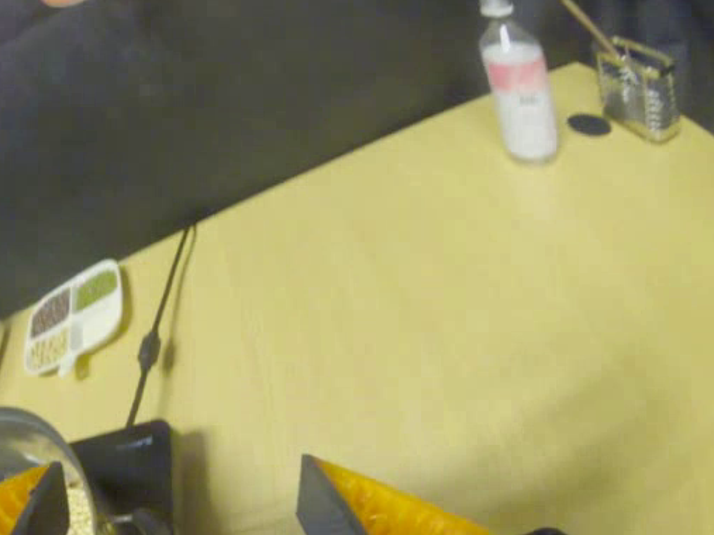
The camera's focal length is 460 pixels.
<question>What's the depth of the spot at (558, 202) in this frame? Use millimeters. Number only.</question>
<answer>416</answer>
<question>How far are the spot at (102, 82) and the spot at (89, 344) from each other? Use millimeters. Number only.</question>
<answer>337</answer>
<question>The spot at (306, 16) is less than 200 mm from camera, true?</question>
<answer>no</answer>
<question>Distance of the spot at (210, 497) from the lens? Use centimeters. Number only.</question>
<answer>28.9</answer>
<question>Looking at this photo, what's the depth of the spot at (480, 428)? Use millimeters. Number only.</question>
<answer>288</answer>
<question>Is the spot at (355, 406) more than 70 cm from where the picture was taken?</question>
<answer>no</answer>
